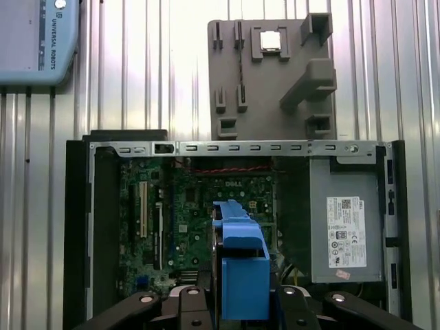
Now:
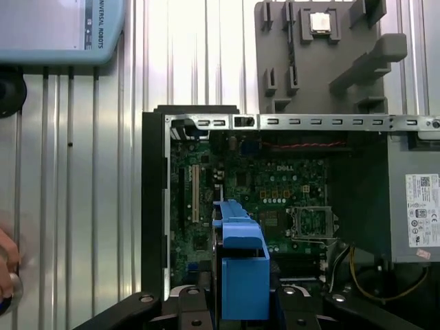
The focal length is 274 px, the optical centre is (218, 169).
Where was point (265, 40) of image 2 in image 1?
[217, 59]
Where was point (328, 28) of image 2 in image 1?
[279, 46]
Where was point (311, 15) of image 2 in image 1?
[261, 33]
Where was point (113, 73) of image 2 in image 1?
[69, 91]
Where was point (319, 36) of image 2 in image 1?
[269, 54]
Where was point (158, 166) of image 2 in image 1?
[81, 191]
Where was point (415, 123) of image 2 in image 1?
[334, 148]
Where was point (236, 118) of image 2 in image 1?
[156, 145]
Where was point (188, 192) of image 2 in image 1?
[138, 208]
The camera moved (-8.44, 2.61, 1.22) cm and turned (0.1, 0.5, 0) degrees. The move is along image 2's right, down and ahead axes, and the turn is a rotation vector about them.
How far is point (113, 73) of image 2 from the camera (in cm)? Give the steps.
In image 1: (69, 91)
Lens distortion: small
With the camera's turn undone = (69, 91) rotated by (-0.1, -0.5, 0) degrees = (66, 91)
Disparity in x = 66 - 113 = -47 px
Pixels from centre = 66 - 218 = -152 px
Depth = (focal length · move right - pixels from centre · move ahead) / disparity = (274 · (-8.44) - (-152) · 1.22) / (-47) = (-2312.56 - (-185.44)) / (-47) = -2127.12 / (-47) = 45.3 cm
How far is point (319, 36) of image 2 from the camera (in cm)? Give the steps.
In image 1: (269, 54)
Lens distortion: small
With the camera's turn undone = (269, 54) rotated by (-0.1, -0.5, 0) degrees = (266, 55)
Disparity in x = 266 - 319 = -53 px
Pixels from centre = 266 - 218 = 48 px
Depth = (focal length · move right - pixels from centre · move ahead) / disparity = (274 · (-8.44) - 48 · 1.22) / (-53) = (-2312.56 - 58.56) / (-53) = -2371.12 / (-53) = 44.7 cm
